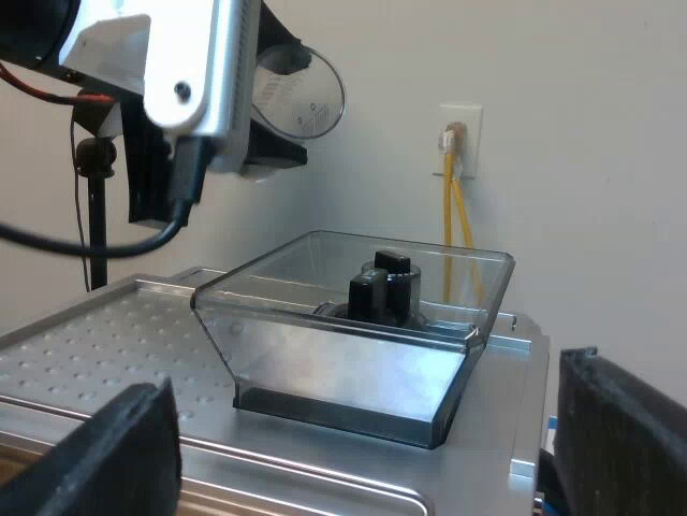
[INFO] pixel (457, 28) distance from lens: 1.10 m
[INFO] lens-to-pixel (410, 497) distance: 0.24 m
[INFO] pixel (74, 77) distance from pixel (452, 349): 0.19 m
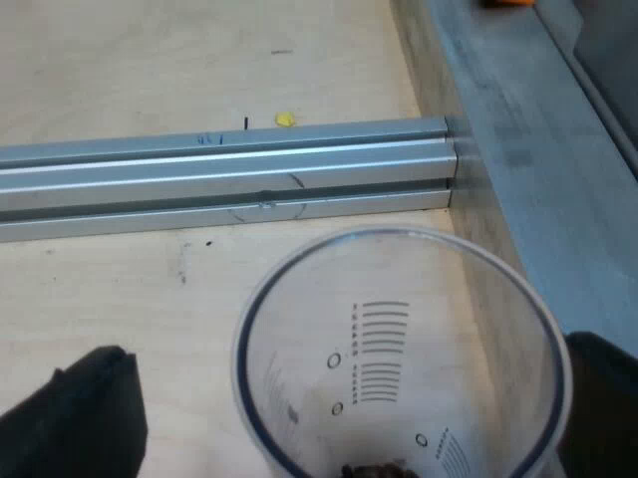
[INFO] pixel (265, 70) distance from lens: 0.35 m
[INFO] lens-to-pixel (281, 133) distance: 0.26 m
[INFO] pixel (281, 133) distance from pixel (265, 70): 0.10 m
